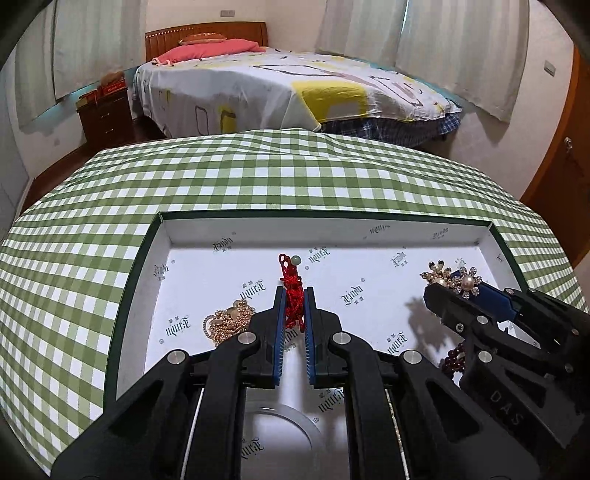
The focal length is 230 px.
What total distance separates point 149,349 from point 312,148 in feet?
1.043

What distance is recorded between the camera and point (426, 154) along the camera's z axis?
0.403 m

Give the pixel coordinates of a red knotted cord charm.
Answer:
(293, 295)

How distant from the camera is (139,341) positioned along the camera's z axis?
10.8 centimetres

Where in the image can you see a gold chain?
[229,321]

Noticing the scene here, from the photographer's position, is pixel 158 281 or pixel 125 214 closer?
pixel 158 281

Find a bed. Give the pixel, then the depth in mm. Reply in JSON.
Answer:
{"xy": [295, 92], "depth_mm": 340}

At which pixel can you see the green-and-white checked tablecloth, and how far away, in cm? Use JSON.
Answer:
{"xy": [258, 170], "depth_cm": 24.5}

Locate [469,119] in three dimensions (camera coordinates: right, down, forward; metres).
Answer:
(1.166, -0.791, 1.025)

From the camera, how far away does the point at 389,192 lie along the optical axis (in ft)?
0.786

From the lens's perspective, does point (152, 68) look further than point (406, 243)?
Yes

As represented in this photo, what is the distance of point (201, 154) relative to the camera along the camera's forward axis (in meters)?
0.263

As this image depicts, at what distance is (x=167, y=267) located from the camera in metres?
0.157

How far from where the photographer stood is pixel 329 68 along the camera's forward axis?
0.662 metres

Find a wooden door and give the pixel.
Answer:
(568, 155)

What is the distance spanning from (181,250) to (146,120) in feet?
7.082

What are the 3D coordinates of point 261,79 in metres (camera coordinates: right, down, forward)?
(-0.066, -0.321, 0.375)

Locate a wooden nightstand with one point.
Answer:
[107,115]

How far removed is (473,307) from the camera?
0.295 ft

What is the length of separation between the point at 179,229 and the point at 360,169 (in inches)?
7.97

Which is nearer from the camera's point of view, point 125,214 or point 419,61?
point 125,214

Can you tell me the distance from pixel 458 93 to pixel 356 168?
4.754 feet

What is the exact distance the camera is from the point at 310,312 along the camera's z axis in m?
0.096
